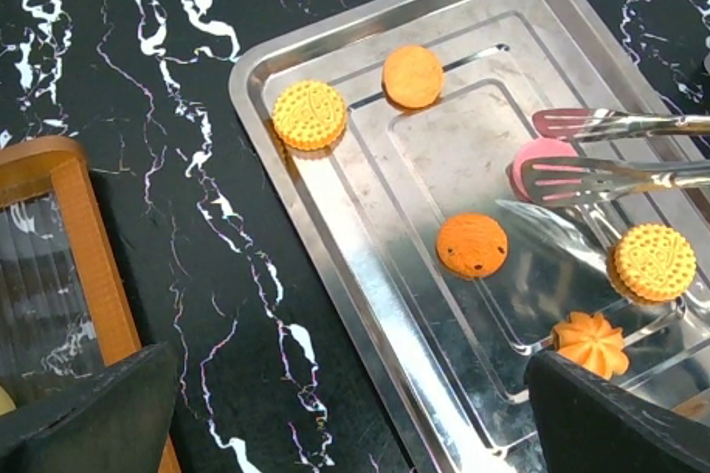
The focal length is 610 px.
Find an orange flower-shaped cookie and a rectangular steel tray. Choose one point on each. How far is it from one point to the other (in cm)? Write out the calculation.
Orange flower-shaped cookie: pixel (586, 338), depth ≈ 34.9 cm
Rectangular steel tray: pixel (445, 345), depth ≈ 35.9 cm
Gap in the image plane ≈ 8.1 cm
Depth gap = 35.9 - 34.9 = 1.0 cm
Straight-line distance = √(gap in the image plane² + depth gap²) = √(8.1² + 1.0²) = 8.2 cm
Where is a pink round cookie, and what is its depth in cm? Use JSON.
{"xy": [538, 148], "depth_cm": 39.3}
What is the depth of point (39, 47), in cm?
41.9
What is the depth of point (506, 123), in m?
0.407
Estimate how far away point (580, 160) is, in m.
0.367
